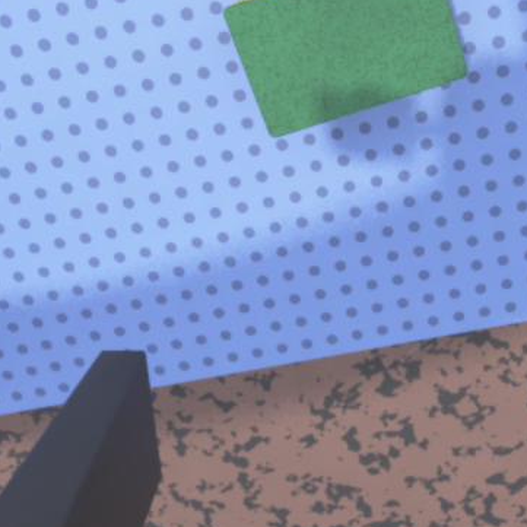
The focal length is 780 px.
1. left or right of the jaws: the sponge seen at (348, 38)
Left!
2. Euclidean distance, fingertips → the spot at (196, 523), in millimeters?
Something like 414 mm.
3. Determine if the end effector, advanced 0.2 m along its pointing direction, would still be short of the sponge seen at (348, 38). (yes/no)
Yes.
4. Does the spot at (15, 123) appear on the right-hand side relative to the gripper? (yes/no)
No.
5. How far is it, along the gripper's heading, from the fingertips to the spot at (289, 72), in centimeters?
Something like 25.0 cm.
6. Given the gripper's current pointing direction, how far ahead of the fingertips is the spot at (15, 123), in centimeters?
Roughly 28.1 cm ahead of the tips.
